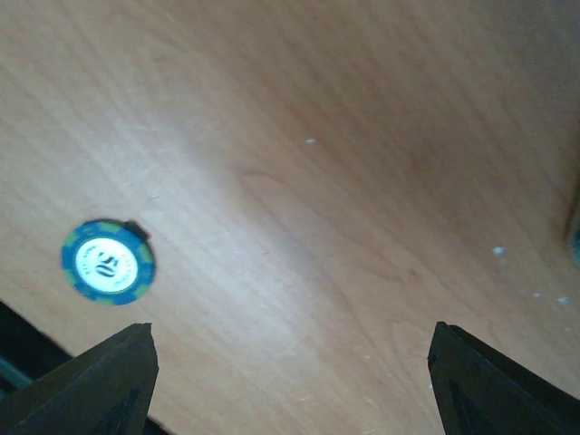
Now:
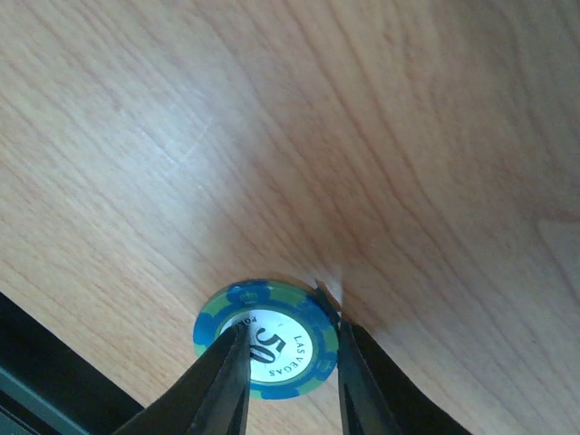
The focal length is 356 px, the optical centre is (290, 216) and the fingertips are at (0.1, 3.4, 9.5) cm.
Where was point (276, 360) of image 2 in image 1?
[115, 274]
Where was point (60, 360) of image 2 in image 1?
out of view
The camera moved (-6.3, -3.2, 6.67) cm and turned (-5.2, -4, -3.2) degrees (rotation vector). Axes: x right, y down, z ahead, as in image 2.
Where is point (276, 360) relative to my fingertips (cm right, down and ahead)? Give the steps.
Same point in image 1: (115, 274)
Lens distortion: small
With the camera's turn undone = (115, 274) rotated by (5.2, 4, 3.2) degrees = (144, 231)
Parallax in x = 144 - 276 = -132 px
Pixels from centre = 144 - 290 = -146 px
Depth = (focal length · move right - pixels from centre · move ahead) / parallax = (356 · (-6.3) - (-146) · 6.67) / (-132) = (-2242.8 - (-973.82)) / (-132) = -1268.98 / (-132) = 9.6 cm
Right of the camera = (x - centre x) · depth / focal length = (276 - 290) · 9.6 / 356 = -0.4 cm
Down from the camera = (y - centre y) · depth / focal length = (360 - 216) · 9.6 / 356 = 3.9 cm
Offset = (right, down, depth) - fingertips = (-0.4, 3.9, 9.6) - (0.1, 3.4, 9.5) = (-0.5, 0.5, 0.1) cm
Between the fingers? yes
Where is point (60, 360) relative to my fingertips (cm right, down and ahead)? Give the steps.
Same point in image 1: out of view, so can't triangulate
Depth ≈ 11.7 cm
Right of the camera ≈ -7.7 cm
Down from the camera ≈ 4.8 cm
Offset = (right, down, depth) - fingertips = (-7.7, 4.8, 11.7) - (0.1, 3.4, 9.5) = (-7.8, 1.4, 2.2) cm
Between the fingers? no
